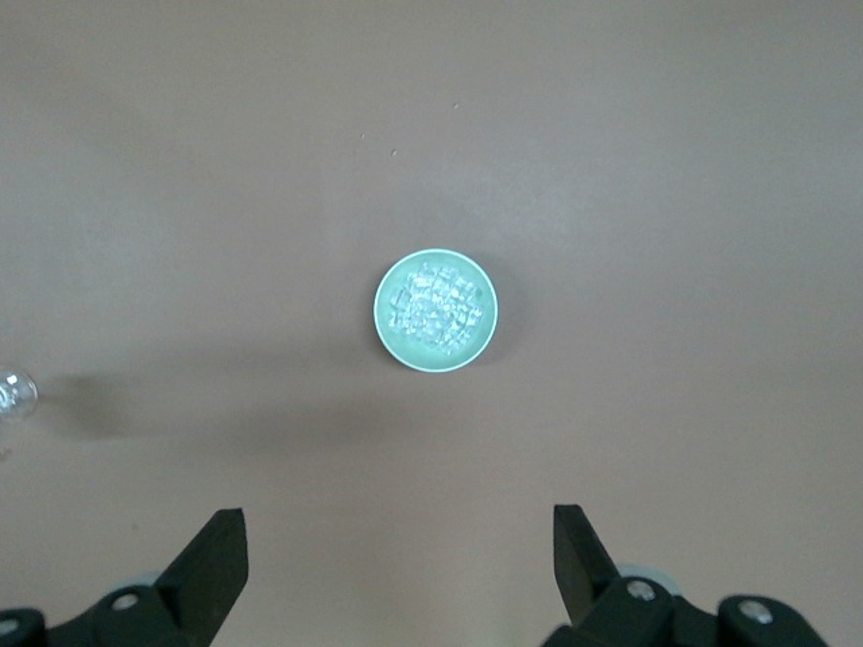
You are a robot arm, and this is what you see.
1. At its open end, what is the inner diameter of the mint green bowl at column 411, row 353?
Approx. 5.0 in.
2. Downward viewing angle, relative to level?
Approx. 83 degrees.
